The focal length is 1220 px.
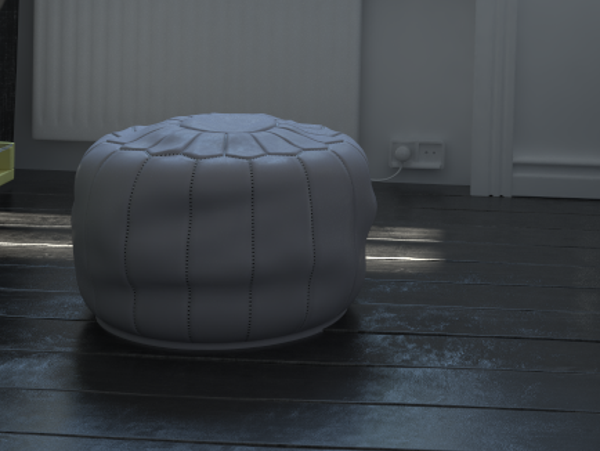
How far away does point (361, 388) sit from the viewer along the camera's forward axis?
7.26ft

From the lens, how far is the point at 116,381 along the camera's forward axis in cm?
228

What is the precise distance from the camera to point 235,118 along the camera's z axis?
2.59 metres

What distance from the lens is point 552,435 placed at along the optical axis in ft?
6.59

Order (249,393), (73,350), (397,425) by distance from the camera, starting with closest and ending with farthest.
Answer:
(397,425) < (249,393) < (73,350)

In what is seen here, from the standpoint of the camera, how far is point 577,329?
2.48m

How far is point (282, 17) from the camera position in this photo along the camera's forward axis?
144 inches

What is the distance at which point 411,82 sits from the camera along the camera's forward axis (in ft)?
12.2

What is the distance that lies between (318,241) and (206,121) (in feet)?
1.25

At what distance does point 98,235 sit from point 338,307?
1.57 feet

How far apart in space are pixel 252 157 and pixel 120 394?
0.47 metres

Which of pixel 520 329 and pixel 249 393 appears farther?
pixel 520 329

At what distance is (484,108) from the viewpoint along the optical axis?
3.56 metres

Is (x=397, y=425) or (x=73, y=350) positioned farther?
(x=73, y=350)

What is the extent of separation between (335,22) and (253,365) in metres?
1.55

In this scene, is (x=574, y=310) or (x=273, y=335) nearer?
(x=273, y=335)

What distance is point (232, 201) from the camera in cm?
231

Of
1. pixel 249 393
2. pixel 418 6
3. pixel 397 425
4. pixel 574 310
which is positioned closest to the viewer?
pixel 397 425

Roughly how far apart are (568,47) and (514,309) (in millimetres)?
1172

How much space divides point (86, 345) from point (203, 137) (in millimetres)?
434

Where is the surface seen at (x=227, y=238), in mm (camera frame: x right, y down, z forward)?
(-130, 20, 2316)

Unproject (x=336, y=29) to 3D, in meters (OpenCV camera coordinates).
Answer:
(0.10, -0.58, 3.63)

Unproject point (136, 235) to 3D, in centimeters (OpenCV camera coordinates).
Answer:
(-30, 1, 234)
